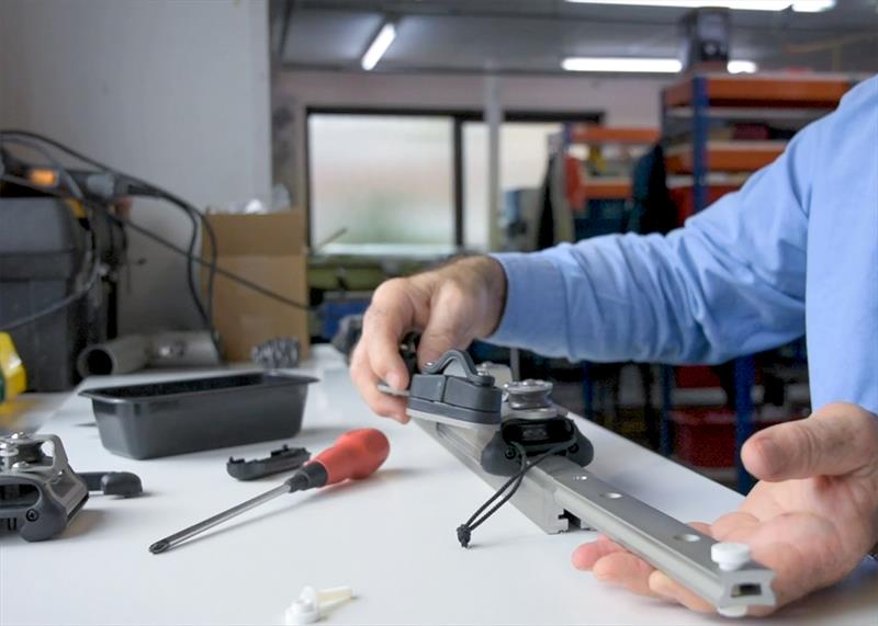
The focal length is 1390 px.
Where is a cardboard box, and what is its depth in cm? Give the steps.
Position in the image: (265, 268)
Edges: (248, 360), (260, 215)
Span in the image = sqrt((260 - 248)^2 + (360 - 215)^2) = 145 px
Real span ≈ 19.6 cm
Distance from the camera = focal length * real span / span in the image = 1390 * 19.6 / 145 = 187.9 cm
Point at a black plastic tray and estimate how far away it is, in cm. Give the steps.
Position in the image: (199, 413)
Edges: (98, 422), (304, 402)
Span in the image = sqrt((304 - 98)^2 + (422 - 402)^2) = 207 px
Real span ≈ 17.8 cm
Distance from the camera = focal length * real span / span in the image = 1390 * 17.8 / 207 = 119.5 cm
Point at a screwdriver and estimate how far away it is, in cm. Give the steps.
Position in the image: (312, 475)
Edges: (149, 549), (386, 440)
Span in the image = sqrt((386 - 149)^2 + (549 - 440)^2) = 261 px
Real span ≈ 20.5 cm
Distance from the camera = focal length * real span / span in the image = 1390 * 20.5 / 261 = 109.2 cm
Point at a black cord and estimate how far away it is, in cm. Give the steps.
Position in the image: (506, 489)
Edges: (458, 541), (564, 442)
Span in the image = sqrt((564 - 458)^2 + (541 - 442)^2) = 145 px
Real span ≈ 10.2 cm
Distance from the camera = focal length * real span / span in the image = 1390 * 10.2 / 145 = 97.8 cm
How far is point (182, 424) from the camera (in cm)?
118.1
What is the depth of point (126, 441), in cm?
117.2
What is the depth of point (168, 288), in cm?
197.0
